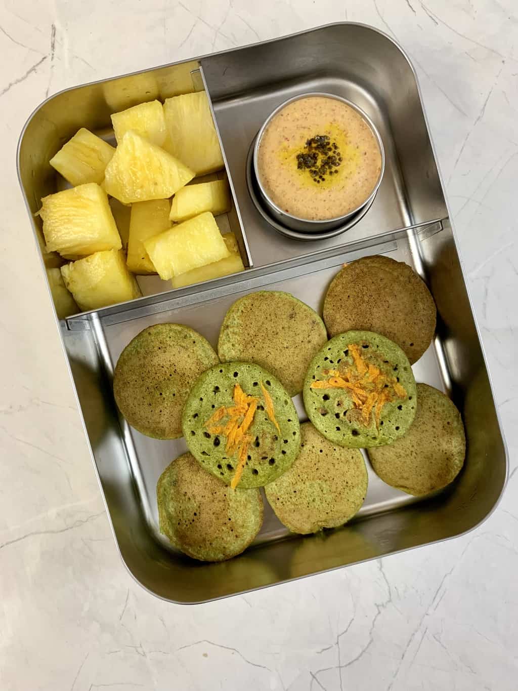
Is the camera more than 17 inches away from the stainless steel lunch box @ (291, 272)? (Y/N) N
Is the camera more than 20 inches away from the small steel bowl @ (296, 219)? (Y/N) N
Is the camera more than 7.2 inches away from the peanut chutney @ (319, 158)? (Y/N) Y
Is the camera more than 3.9 inches away from the pineapple chunk @ (143, 171)? (Y/N) Y
Is the camera more than 4 inches away from the round mini dosa @ (260, 433)? (Y/N) Y
Is the camera more than 6 inches away from the grated carrot topping @ (239, 425)? (Y/N) Y
Depth reading at the surface at (273, 128)? [inches] Just the number. 9.5
What's the depth of the surface at (231, 379) in this frame? [inches] Just the number. 10.0
